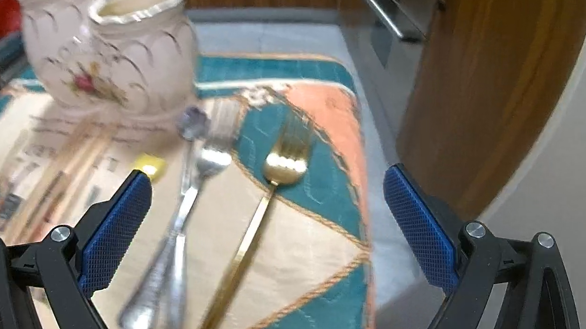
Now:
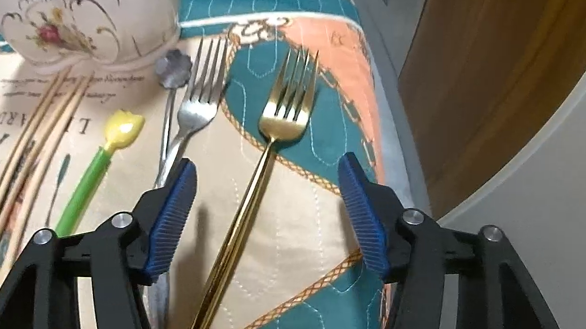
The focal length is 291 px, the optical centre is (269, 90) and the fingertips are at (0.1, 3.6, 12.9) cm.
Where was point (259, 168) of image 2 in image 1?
[261, 204]
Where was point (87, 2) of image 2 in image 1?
[124, 61]
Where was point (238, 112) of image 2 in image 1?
[246, 161]
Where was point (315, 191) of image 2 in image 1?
[310, 223]
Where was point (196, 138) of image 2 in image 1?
[211, 181]
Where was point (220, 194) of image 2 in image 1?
[229, 224]
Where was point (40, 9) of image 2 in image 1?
[78, 60]
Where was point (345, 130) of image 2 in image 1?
[335, 177]
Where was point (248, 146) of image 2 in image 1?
[254, 188]
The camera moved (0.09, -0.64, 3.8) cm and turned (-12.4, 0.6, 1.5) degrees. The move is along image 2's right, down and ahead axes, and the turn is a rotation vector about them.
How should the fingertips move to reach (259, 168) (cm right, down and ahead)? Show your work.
Match in image 1: (261, 204)
Lens distortion: too large to triangulate
Depth by eye ≈ 14.2 cm
Right of the camera = (x − centre x) × depth ÷ focal length = (259 − 269) × 14.2 ÷ 291 = -0.5 cm
Down from the camera = (y − centre y) × depth ÷ focal length = (168 − 90) × 14.2 ÷ 291 = 3.8 cm
Offset = (right, down, depth) − fingertips = (-0.5, 3.8, 14.2) − (0.1, 3.6, 12.9) = (-0.6, 0.2, 1.3) cm
Between the fingers? maybe
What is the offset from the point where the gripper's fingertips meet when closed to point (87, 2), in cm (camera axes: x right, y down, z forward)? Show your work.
Match in image 1: (124, 61)
Lens distortion: too large to triangulate
Depth by eye ≈ 14.4 cm
Right of the camera ≈ -10.9 cm
Down from the camera ≈ -5.3 cm
Offset = (right, down, depth) − fingertips = (-10.9, -5.3, 14.4) − (0.1, 3.6, 12.9) = (-11.0, -8.9, 1.5) cm
Between the fingers? no
